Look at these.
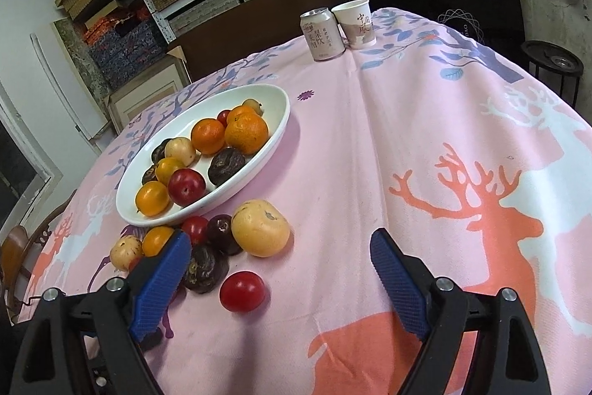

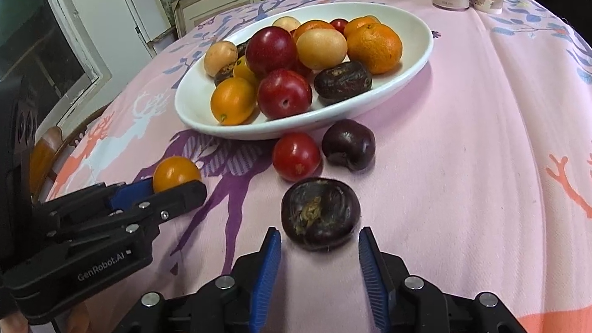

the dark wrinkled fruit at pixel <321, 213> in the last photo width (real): 39 mm
